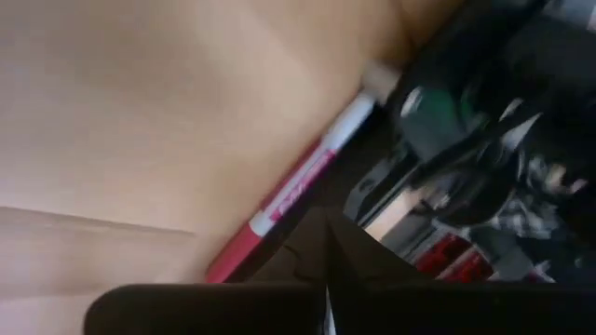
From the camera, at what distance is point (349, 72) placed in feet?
0.429

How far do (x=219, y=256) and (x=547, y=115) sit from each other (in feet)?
0.556

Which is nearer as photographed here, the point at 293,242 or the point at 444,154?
the point at 293,242

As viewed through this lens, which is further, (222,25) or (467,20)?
(467,20)

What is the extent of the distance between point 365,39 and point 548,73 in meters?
0.071

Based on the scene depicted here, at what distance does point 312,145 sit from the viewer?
0.493 feet

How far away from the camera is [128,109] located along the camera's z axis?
90 millimetres

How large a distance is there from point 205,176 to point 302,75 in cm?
5.7

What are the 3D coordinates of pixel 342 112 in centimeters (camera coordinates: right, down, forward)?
(2.3, -2.8, 14.6)

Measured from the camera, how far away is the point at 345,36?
4.59 inches

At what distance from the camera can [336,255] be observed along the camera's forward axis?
0.265 ft

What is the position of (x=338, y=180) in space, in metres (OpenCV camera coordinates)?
(0.023, 0.006, 0.161)

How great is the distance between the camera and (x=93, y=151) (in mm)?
93

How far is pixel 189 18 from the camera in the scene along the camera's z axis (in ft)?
0.272

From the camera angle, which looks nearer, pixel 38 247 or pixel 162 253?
pixel 38 247

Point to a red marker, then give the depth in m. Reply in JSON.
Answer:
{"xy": [290, 188], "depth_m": 0.158}

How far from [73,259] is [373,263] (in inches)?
4.55

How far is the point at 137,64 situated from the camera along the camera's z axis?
8.3 cm
